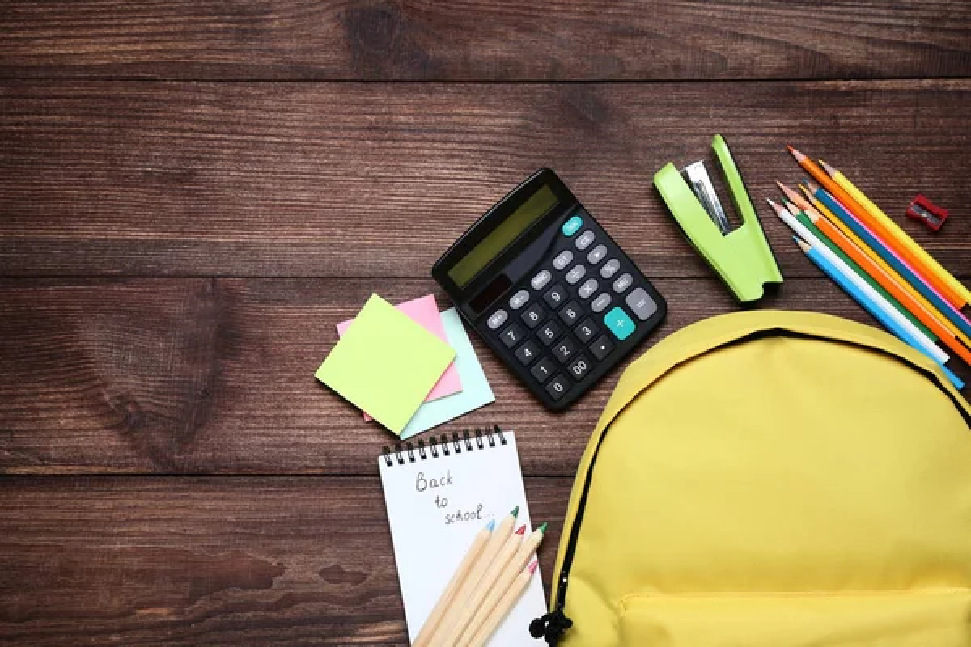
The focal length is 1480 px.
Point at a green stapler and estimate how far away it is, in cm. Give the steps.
Location: (714, 227)
Endpoints: (672, 164), (763, 293)
Apparent size = sqrt((763 - 672)^2 + (293 - 164)^2) = 158 px
Real size ≈ 11.6 cm
Depth = focal length * real size / apparent size = 1480 * 11.6 / 158 = 108.7 cm
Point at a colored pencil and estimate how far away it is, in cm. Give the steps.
Location: (864, 290)
Endpoints: (769, 201), (942, 363)
Apparent size = sqrt((942 - 769)^2 + (363 - 201)^2) = 237 px
Real size ≈ 17.3 cm
Depth = focal length * real size / apparent size = 1480 * 17.3 / 237 = 108.0 cm
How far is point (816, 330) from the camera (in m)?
1.005
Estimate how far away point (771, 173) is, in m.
1.116
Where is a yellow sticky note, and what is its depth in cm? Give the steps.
Location: (385, 364)
Endpoints: (337, 343), (434, 384)
Apparent size = sqrt((434 - 337)^2 + (384 - 343)^2) = 105 px
Real size ≈ 7.9 cm
Depth = focal length * real size / apparent size = 1480 * 7.9 / 105 = 111.4 cm
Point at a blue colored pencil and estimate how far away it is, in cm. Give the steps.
Location: (871, 306)
Endpoints: (793, 236), (963, 387)
Apparent size = sqrt((963 - 793)^2 + (387 - 236)^2) = 227 px
Real size ≈ 16.7 cm
Depth = focal length * real size / apparent size = 1480 * 16.7 / 227 = 108.9 cm
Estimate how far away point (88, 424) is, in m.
1.113
